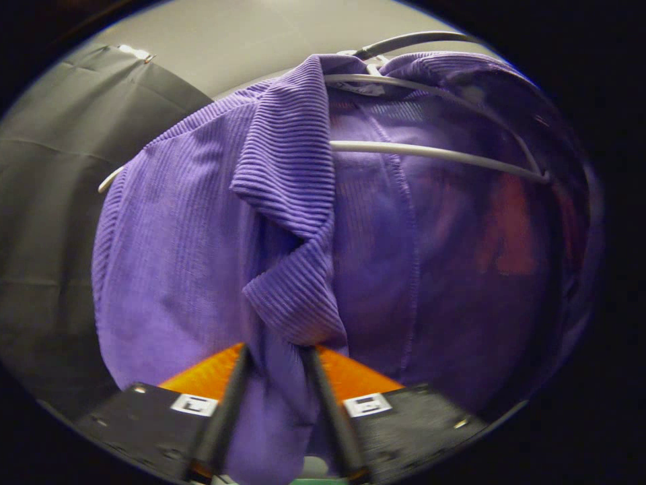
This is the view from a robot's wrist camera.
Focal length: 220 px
- How far would I have to move to get from pixel (300, 327) to pixel (277, 366) in a straight line in centimeters?
- 3.4 cm
- Calculate the distance from pixel (131, 319) to pixel (233, 365). [centimeters]
- 7.6 cm
- Compute the norm of the vector from pixel (219, 176) to pixel (341, 268). [centimeters]
- 9.0 cm
- How far back from the lens is pixel (131, 319) in centimeters?
- 8.7 cm
- Compute the depth of pixel (300, 327) in camera coordinates. [centimeters]
- 10.0 cm
- Tell me how far into the scene pixel (298, 372) sits, measured from the camera. [centimeters]
- 9.7 cm
- How far back from the lens is pixel (219, 176) in centimeters?
- 10.7 cm
